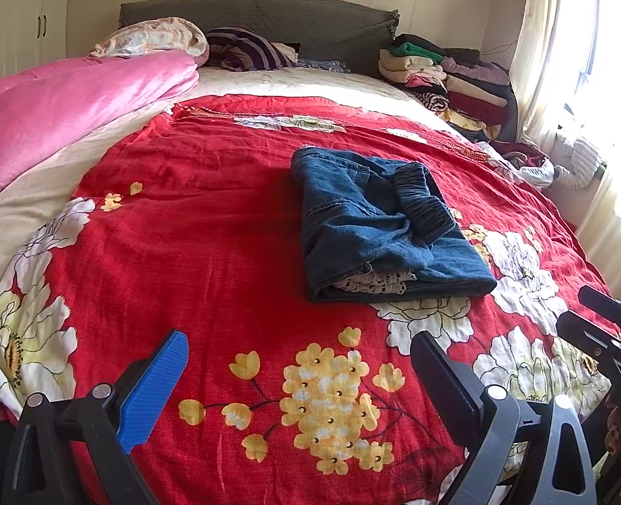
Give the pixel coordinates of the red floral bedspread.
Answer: <194, 240>
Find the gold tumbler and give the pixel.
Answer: gold tumbler not visible
